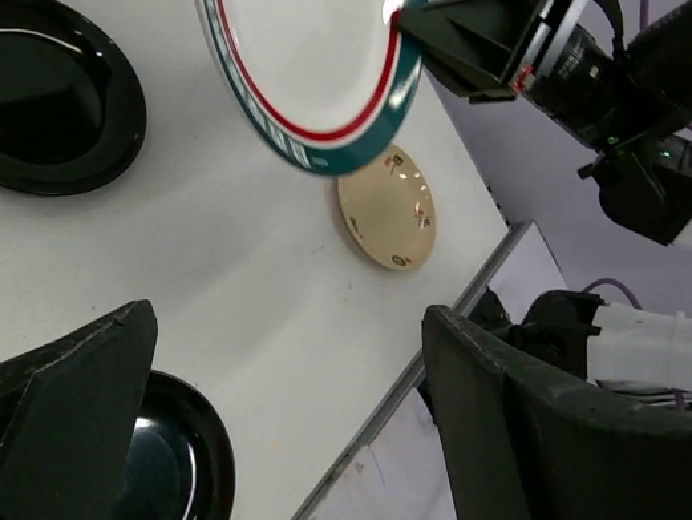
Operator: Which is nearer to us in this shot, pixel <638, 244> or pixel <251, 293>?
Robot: pixel <251, 293>
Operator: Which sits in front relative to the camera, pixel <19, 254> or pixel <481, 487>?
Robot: pixel <481, 487>
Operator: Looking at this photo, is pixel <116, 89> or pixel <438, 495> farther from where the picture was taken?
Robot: pixel <438, 495>
